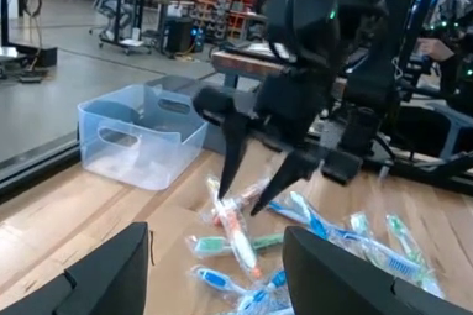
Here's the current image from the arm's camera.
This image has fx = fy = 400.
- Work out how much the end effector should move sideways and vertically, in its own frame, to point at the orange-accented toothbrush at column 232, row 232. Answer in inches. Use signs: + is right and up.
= [1.7, -5.7]
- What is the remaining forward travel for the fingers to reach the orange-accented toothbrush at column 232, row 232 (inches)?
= 11.4
